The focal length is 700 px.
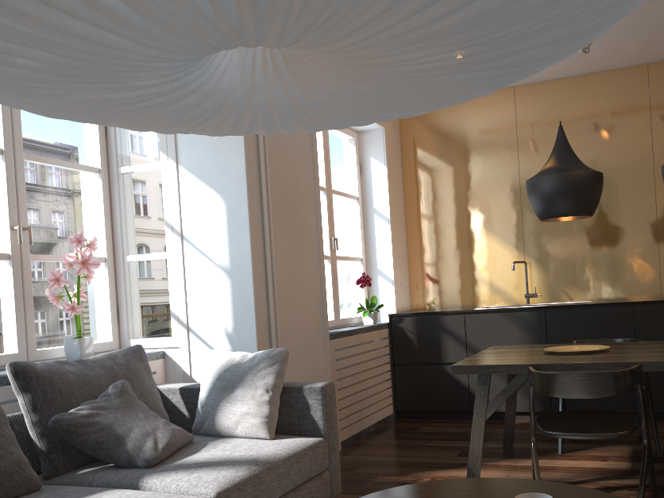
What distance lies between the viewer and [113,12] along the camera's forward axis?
0.93 meters

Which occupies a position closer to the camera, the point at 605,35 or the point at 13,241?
the point at 13,241

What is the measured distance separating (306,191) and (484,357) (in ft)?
5.35

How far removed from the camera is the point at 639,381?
3.09 meters

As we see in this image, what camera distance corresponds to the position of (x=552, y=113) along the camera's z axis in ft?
19.8

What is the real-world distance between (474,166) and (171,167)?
10.1 feet

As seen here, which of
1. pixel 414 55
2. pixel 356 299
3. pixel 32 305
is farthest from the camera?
pixel 356 299

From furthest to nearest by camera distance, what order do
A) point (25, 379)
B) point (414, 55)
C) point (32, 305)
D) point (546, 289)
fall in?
point (546, 289)
point (32, 305)
point (25, 379)
point (414, 55)

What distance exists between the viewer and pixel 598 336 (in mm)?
5154

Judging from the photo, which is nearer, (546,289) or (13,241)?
(13,241)

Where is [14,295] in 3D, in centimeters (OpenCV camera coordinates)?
(-160, 24, 359)

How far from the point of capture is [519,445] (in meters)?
4.55

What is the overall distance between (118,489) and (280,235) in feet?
6.76

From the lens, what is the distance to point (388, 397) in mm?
5752

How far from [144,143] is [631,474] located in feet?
162

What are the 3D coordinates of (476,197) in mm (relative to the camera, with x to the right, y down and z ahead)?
(1286, -458, 6279)

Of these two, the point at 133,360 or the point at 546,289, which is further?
the point at 546,289

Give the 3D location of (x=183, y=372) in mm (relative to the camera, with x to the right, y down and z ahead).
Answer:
(-860, 720, 4063)

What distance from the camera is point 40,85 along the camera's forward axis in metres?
1.21

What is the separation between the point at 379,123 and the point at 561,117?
5.08 ft

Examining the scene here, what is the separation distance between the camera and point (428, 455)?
4435 mm

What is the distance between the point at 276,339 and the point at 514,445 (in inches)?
70.1

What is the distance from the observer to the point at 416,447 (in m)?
4.69
